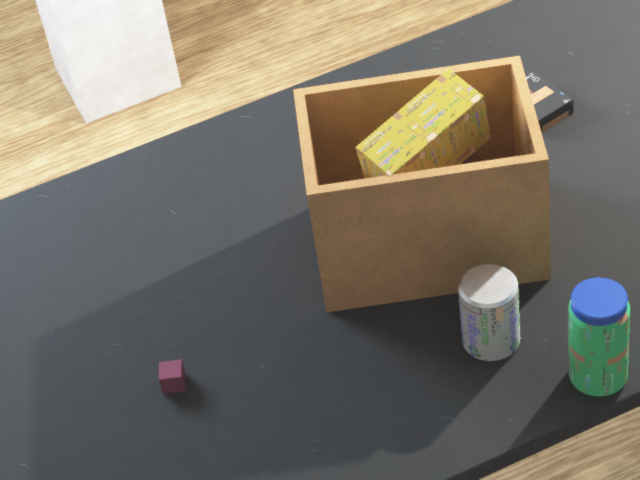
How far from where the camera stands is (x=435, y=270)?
2.17 m

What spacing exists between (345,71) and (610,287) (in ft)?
2.32

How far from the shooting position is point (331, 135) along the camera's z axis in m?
2.23

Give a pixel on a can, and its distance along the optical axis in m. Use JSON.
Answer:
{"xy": [489, 312], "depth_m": 2.043}

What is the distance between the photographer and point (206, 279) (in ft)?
7.45

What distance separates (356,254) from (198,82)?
1.89 metres

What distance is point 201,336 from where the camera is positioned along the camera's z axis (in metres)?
2.20

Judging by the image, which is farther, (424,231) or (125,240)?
(125,240)

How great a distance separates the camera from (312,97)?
2.18m

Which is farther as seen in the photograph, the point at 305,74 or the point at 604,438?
the point at 305,74

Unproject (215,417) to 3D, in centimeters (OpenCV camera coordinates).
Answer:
(-13.2, 22.4, 210.5)

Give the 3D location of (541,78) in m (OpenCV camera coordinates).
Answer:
(0.324, -0.236, 2.434)

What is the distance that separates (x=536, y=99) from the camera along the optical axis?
2.40m

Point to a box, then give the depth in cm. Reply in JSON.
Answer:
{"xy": [428, 130], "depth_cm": 207.7}

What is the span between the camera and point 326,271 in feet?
7.05

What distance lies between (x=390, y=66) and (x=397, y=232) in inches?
19.49

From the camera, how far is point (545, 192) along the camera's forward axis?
208.4cm

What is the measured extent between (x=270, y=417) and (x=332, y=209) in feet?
0.90

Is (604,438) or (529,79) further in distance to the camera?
(604,438)
